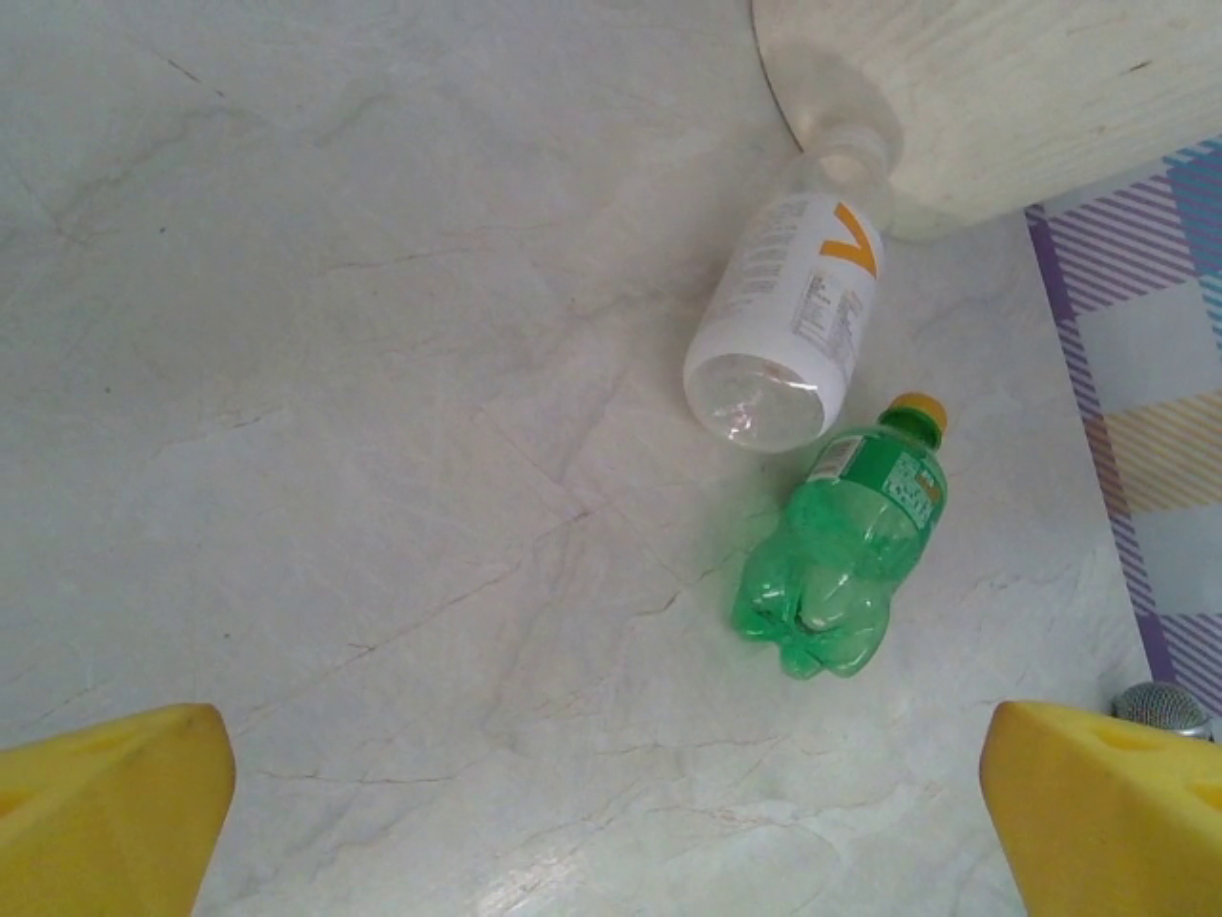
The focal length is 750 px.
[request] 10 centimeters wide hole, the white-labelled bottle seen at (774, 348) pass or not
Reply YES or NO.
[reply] YES
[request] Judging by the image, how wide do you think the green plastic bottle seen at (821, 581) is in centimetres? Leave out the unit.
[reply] 5.7
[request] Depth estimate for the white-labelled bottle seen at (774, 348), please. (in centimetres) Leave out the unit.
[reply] 28.1
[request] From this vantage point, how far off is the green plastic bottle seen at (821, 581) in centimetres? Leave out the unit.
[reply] 28.9
